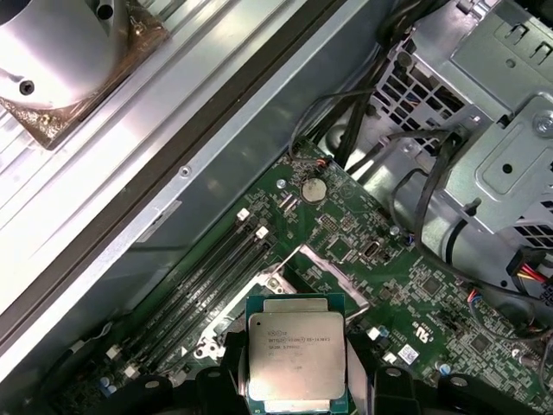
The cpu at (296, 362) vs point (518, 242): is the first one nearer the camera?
Yes.

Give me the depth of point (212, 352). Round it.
About 27 centimeters.

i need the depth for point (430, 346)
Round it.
About 27 centimeters.

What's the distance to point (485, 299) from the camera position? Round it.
About 27 centimeters.

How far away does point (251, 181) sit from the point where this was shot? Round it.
About 28 centimeters.

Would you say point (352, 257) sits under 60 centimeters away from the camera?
Yes.

